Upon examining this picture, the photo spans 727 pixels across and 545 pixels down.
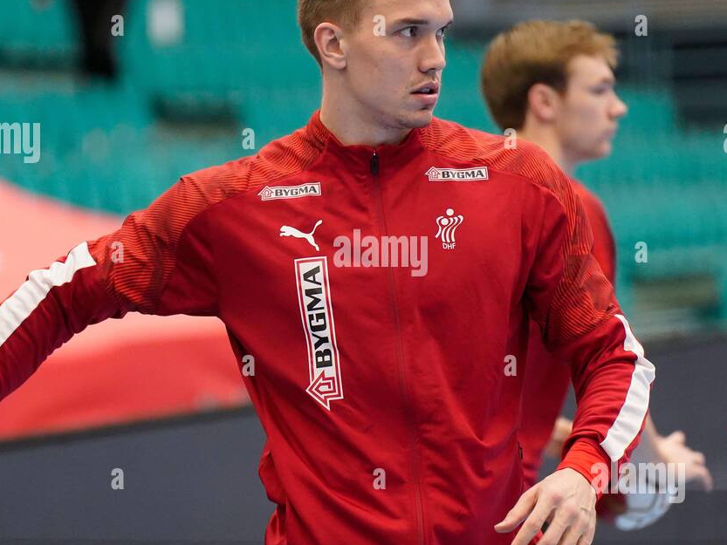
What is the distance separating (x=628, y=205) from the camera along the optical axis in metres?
9.99

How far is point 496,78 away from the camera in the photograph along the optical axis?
12.6 feet

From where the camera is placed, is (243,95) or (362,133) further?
(243,95)

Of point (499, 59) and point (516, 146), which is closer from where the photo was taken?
point (516, 146)

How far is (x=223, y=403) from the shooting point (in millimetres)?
6000

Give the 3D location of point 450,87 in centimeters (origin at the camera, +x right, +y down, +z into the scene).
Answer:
(66, -141, 1039)

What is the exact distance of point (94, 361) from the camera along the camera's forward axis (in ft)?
18.7

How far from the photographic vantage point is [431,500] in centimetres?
248

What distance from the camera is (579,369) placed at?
8.32ft

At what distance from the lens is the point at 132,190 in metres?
8.06

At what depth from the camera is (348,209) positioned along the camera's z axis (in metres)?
2.59

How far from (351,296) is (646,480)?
1.28 metres

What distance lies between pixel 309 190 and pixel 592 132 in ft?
4.42

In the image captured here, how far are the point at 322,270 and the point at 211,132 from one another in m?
7.06

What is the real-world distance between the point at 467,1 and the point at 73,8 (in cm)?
381

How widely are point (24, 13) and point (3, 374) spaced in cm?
800

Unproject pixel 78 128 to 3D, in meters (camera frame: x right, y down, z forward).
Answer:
(-1.79, -0.91, 8.62)

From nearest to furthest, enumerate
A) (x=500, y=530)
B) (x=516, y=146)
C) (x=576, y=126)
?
(x=500, y=530) → (x=516, y=146) → (x=576, y=126)

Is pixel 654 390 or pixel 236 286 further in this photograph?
pixel 654 390

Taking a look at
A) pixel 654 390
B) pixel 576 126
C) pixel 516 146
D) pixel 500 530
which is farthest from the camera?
pixel 654 390

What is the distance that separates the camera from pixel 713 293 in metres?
9.29

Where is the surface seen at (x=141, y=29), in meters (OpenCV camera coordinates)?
(-1.68, -1.84, 10.38)

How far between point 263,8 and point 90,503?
789cm
